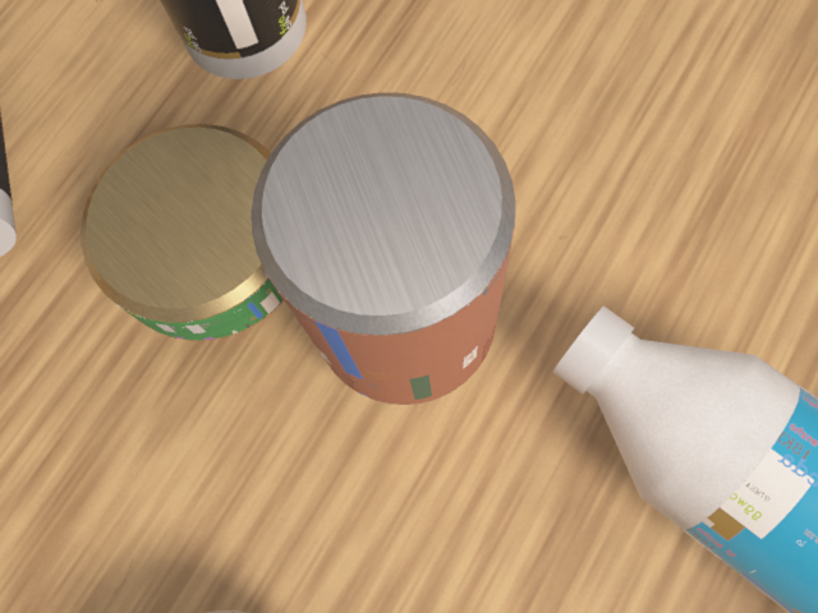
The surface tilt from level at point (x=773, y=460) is 8°.
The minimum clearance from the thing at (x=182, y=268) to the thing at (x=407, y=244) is 11mm.
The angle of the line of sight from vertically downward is 18°.
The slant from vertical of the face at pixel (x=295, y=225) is 90°.
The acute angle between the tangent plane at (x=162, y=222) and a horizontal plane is 0°.
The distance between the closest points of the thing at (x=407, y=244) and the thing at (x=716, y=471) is 26mm.
